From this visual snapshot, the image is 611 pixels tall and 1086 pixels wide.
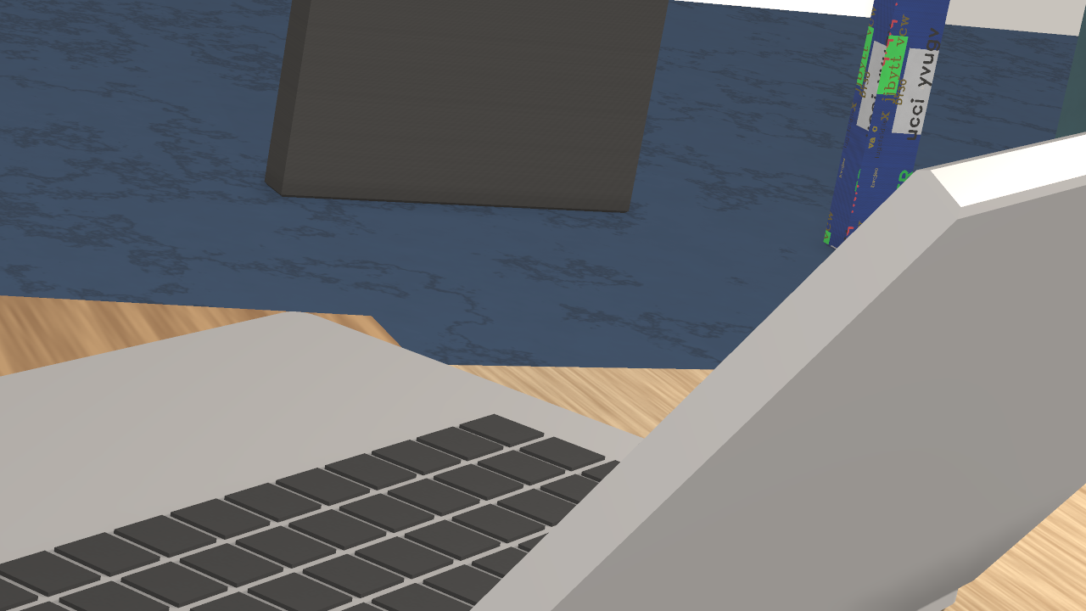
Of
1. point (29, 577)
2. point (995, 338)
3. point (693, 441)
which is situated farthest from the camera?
point (29, 577)

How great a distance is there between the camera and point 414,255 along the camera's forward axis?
11.965ft

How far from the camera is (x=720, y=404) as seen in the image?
0.370m

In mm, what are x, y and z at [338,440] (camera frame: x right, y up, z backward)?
(-51, -34, -708)

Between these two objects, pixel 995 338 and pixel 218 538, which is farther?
pixel 218 538

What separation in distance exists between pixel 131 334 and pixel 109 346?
0.57 inches

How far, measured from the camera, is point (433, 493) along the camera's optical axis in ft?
2.233

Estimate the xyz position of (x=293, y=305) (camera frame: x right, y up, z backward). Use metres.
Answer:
(-0.293, 0.001, -3.345)

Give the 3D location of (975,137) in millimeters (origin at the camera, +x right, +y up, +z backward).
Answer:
(767, 297, -5055)

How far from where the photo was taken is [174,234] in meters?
3.545

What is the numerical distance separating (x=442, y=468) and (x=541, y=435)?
0.045m

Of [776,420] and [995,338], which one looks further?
[995,338]

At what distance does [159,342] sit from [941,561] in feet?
0.766

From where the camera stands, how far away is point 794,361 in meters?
0.363

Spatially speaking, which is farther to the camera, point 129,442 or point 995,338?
point 129,442

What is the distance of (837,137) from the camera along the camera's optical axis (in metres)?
4.849

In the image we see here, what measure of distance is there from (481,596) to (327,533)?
43 mm

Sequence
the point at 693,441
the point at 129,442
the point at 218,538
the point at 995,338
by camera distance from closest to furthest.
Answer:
1. the point at 693,441
2. the point at 995,338
3. the point at 218,538
4. the point at 129,442

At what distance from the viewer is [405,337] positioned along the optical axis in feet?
10.829

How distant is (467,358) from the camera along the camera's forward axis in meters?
3.264

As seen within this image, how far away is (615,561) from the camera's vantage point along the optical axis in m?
0.390

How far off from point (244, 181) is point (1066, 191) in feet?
11.541

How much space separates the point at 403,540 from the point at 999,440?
16.7 cm
